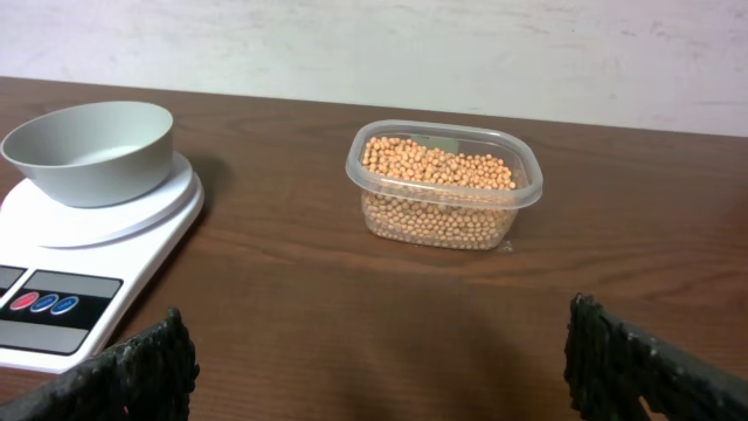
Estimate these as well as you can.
Q1. When adding a border on one side to centre the empty-looking bowl near (x=89, y=151), which side gets the border, left or right?
1) left
2) right
A1. 1) left

Q2. Suppose the scale near (x=82, y=255) gets nudged to the right in the picture; would it end up more centred?
1) yes
2) no
A2. 1) yes

Q3. If the robot was trying to centre the scale near (x=82, y=255), did its aim overshoot to the right?
1) yes
2) no
A3. 1) yes

